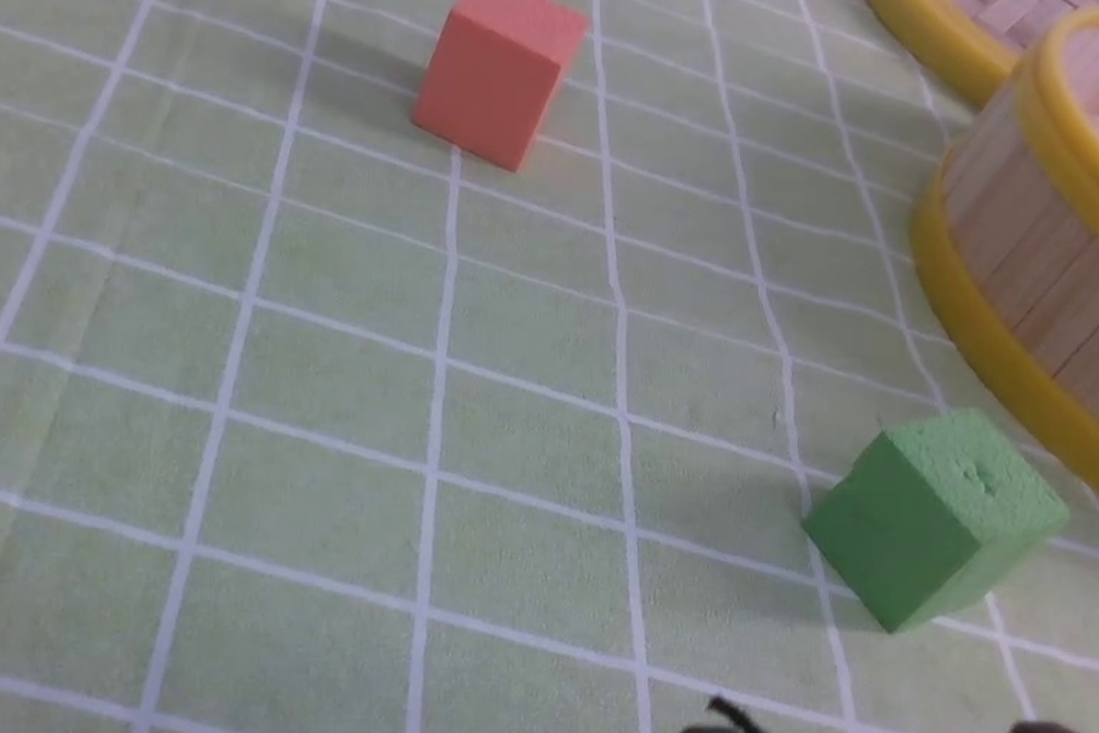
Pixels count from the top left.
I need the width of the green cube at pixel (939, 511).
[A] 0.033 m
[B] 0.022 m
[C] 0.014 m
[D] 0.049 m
D
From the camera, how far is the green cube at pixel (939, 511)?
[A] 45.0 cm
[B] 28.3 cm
B
